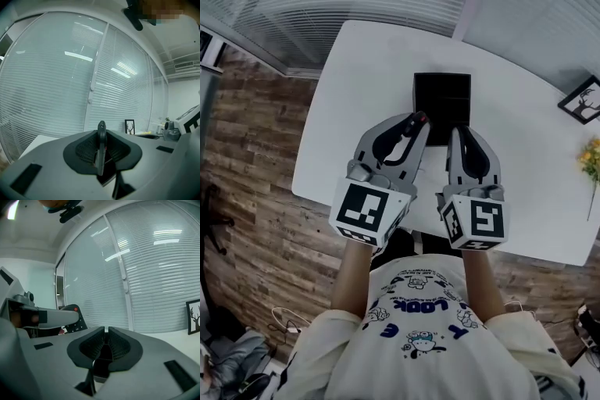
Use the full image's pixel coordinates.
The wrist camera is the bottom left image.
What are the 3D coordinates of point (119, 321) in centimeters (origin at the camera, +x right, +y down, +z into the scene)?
(16.6, 18.3, 47.0)

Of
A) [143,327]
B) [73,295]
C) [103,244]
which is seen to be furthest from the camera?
[73,295]

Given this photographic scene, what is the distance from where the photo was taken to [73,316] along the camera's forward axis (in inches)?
4.28

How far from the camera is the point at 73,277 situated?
0.891 metres

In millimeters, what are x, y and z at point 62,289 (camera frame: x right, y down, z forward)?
(-1459, -376, 2090)

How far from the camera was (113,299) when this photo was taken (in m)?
0.493

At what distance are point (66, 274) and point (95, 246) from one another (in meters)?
0.822

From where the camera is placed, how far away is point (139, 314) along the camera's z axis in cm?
36.9

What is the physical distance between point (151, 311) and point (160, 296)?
0.393 ft

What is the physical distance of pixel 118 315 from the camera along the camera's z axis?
47.6cm

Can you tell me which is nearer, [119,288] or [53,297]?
[119,288]

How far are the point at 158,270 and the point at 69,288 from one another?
1175mm

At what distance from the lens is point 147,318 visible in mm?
335

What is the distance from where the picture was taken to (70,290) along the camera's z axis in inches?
38.12

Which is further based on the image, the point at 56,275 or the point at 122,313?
the point at 56,275

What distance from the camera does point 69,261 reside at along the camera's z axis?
3.243 feet

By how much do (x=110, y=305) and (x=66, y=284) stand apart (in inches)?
38.88

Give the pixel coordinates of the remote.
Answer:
[78, 325]
